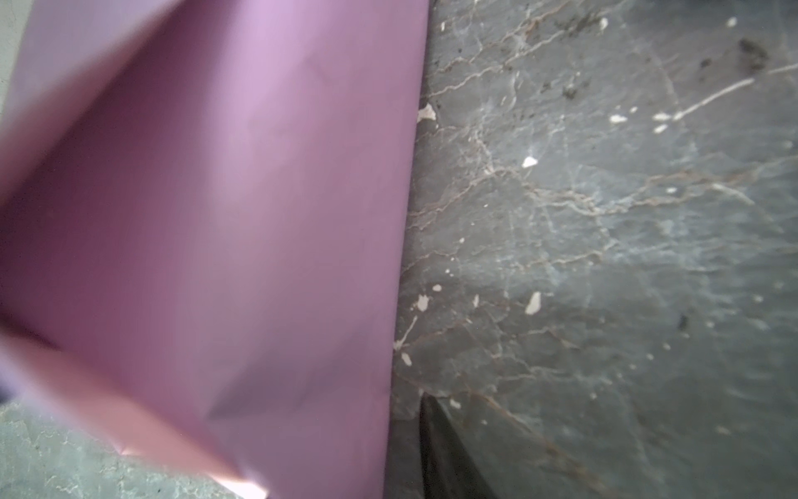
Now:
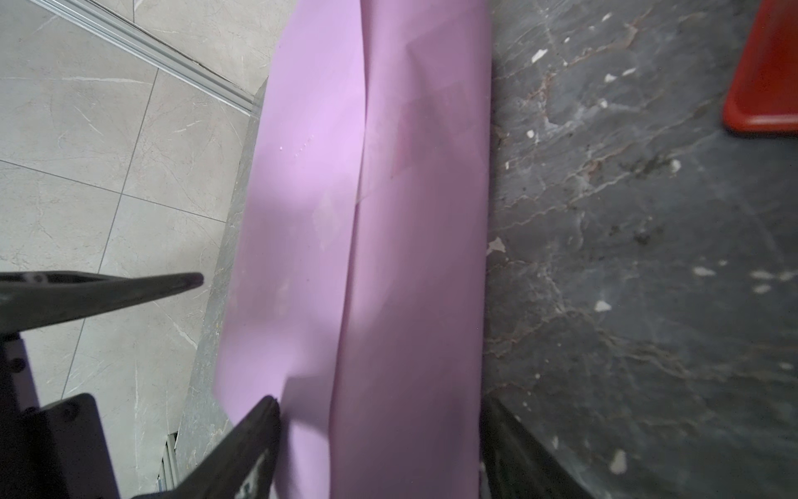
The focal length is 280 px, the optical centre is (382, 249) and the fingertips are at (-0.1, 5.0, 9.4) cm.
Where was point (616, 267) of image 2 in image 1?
[545, 123]
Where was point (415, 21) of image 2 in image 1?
out of view
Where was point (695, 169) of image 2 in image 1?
[619, 27]
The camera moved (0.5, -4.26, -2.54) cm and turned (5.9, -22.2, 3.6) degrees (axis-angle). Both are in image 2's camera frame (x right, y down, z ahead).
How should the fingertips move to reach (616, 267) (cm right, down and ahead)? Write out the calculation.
Match in image 1: (545, 123)
Lens distortion: small
Without the rotation = (545, 123) rotated by (-5.9, 22.2, -3.6) degrees = (716, 98)
Shift in y = 98 − 267 = -169 px
Pixels from centre = 98 − 249 = -151 px
Depth = (focal length × move down − pixels from centre × move ahead) / shift = (280 × (-4.26) − (-151) × (-2.54)) / (-169) = (-1192.8 − 383.54) / (-169) = -1576.34 / (-169) = 9.3 cm
Right of the camera = (x − centre x) × depth / focal length = (616 − 382) × 9.3 / 280 = 7.8 cm
Down from the camera = (y − centre y) × depth / focal length = (267 − 249) × 9.3 / 280 = 0.6 cm
From the fingertips = (right, down, depth) − fingertips = (7.8, 0.6, 9.3) − (-0.1, 5.0, 9.4) = (7.9, -4.4, -0.1) cm
Between the fingers? no
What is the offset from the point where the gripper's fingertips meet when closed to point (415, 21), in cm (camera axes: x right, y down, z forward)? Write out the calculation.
Match in image 1: out of view, so can't triangulate
Depth ≈ 10.3 cm
Right of the camera ≈ 1.2 cm
Down from the camera ≈ -7.9 cm
From the fingertips = (right, down, depth) − fingertips = (1.2, -7.9, 10.3) − (-0.1, 5.0, 9.4) = (1.3, -12.9, 0.9) cm
Between the fingers? no
